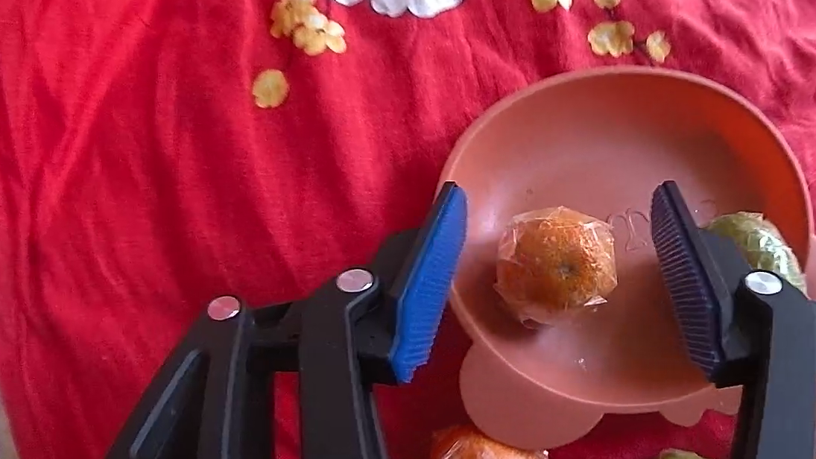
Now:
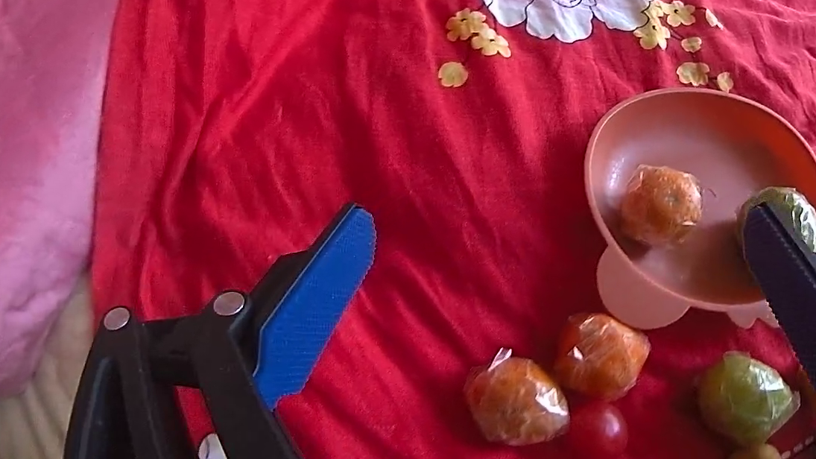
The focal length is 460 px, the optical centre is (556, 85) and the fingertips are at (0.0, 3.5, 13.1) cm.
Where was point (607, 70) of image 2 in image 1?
[484, 49]
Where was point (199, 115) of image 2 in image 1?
[23, 189]
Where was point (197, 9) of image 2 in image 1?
out of view
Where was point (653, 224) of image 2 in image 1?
[540, 305]
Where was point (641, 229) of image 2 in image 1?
[525, 311]
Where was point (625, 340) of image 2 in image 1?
out of view
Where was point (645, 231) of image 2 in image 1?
[531, 312]
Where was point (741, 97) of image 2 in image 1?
[680, 73]
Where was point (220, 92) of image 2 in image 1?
[43, 154]
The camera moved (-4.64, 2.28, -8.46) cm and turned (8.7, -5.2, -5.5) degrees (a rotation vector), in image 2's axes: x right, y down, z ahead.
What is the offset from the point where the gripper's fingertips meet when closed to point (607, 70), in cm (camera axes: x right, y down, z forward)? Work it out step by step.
Same point in image 1: (484, 49)
Lens distortion: small
With the camera's turn undone = (484, 49) rotated by (-8.7, 5.2, 5.5) degrees = (527, 114)
Parallax in x = 527 - 607 = -80 px
Pixels from centre = 527 - 556 = -29 px
Depth = (focal length × move right - pixels from centre × move ahead) / parallax = (460 × (-4.64) - (-29) × (-8.46)) / (-80) = (-2134.4 - 245.34) / (-80) = -2379.74 / (-80) = 29.7 cm
Right of the camera = (x - centre x) × depth / focal length = (607 - 556) × 29.7 / 460 = 3.3 cm
Down from the camera = (y - centre y) × depth / focal length = (70 - 85) × 29.7 / 460 = -1.0 cm
From the fingertips = (right, down, depth) - fingertips = (3.3, -1.0, 29.7) - (0.0, 3.5, 13.1) = (3.3, -4.5, 16.6) cm
Between the fingers? no
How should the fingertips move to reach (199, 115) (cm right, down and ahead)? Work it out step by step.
Same point in image 1: (23, 189)
Lens distortion: too large to triangulate
Estimated depth ≈ 19.0 cm
Right of the camera ≈ -19.0 cm
Down from the camera ≈ 1.6 cm
From the fingertips = (right, down, depth) - fingertips = (-19.0, 1.6, 19.0) - (0.0, 3.5, 13.1) = (-19.0, -1.9, 5.9) cm
Between the fingers? no
